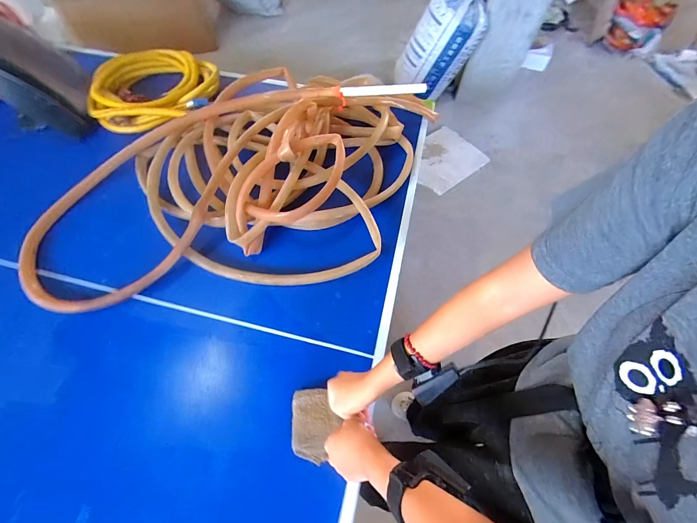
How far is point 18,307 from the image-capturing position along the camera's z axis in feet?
1.95

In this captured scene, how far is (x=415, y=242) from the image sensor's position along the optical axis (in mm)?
1582

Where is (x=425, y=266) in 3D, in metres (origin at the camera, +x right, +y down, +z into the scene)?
(0.384, 0.023, 1.536)

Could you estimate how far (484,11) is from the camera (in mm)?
1509

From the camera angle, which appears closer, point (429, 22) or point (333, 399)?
point (333, 399)

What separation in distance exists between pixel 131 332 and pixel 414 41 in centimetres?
195.7

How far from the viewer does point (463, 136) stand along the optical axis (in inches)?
75.93

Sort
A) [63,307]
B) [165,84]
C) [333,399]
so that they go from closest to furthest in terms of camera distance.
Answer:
[333,399], [63,307], [165,84]

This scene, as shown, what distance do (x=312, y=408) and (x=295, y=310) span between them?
18.6cm

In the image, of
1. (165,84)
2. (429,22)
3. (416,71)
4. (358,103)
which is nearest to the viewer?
(358,103)

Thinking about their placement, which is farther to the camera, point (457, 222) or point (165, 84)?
point (457, 222)

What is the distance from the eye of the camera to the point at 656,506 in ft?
0.60

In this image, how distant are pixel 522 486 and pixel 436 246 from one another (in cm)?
128.5

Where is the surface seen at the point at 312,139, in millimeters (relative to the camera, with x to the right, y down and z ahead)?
(-77, -263, 665)

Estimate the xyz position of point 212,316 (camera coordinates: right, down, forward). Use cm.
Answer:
(-27.0, 10.9, 61.1)

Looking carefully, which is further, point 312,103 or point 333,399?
point 312,103

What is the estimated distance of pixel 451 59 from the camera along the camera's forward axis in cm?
175.2

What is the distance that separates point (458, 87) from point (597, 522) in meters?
2.12

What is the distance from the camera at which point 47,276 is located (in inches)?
25.05

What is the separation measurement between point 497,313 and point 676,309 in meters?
0.17

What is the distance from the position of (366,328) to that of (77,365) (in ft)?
1.71

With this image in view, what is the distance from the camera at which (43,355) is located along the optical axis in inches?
21.59

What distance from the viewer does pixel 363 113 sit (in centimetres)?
84.8
